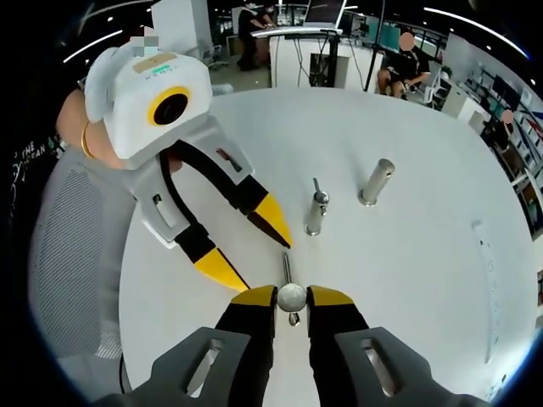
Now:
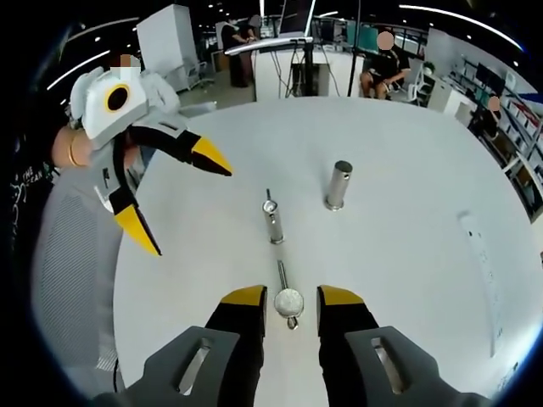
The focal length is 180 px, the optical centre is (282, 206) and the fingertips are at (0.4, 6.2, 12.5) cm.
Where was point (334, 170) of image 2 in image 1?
[377, 167]
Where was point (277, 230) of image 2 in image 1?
[319, 222]
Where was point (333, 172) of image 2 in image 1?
[375, 169]
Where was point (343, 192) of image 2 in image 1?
[379, 190]
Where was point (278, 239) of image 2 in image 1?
[315, 230]
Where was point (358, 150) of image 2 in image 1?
[383, 148]
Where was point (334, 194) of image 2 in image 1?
[371, 190]
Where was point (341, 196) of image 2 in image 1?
[376, 193]
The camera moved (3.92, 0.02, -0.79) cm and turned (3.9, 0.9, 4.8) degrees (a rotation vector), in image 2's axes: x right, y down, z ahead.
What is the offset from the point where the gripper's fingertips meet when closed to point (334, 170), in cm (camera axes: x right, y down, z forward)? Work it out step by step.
Same point in image 1: (377, 167)
Lens distortion: too large to triangulate
Estimated depth ≈ 18.3 cm
Right of the camera ≈ 5.5 cm
Down from the camera ≈ -3.8 cm
Offset = (right, down, depth) - fingertips = (5.5, -3.8, 18.3) - (0.4, 6.2, 12.5) = (5.1, -10.0, 5.8) cm
Would closing now pinch that exact spot? no
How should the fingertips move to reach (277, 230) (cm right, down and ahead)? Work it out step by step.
Same point in image 1: (319, 222)
Lens distortion: small
With the camera's turn undone = (319, 222) rotated by (-3.9, -0.9, -4.8) degrees = (318, 231)
Shift in x = 318 - 277 = 41 px
Pixels from centre = 318 - 282 = 36 px
Depth = (focal length · move right - pixels from centre · move ahead) / shift = (180 · 3.92 - 36 · (-0.79)) / 41 = (705.6 - (-28.44)) / 41 = 734.04 / 41 = 17.9 cm
Right of the camera = (x - centre x) · depth / focal length = (277 - 282) · 17.9 / 180 = -0.5 cm
Down from the camera = (y - centre y) · depth / focal length = (230 - 206) · 17.9 / 180 = 2.4 cm
Offset = (right, down, depth) - fingertips = (-0.5, 2.4, 17.9) - (0.4, 6.2, 12.5) = (-0.9, -3.8, 5.4) cm
Would closing now pinch that exact spot? no
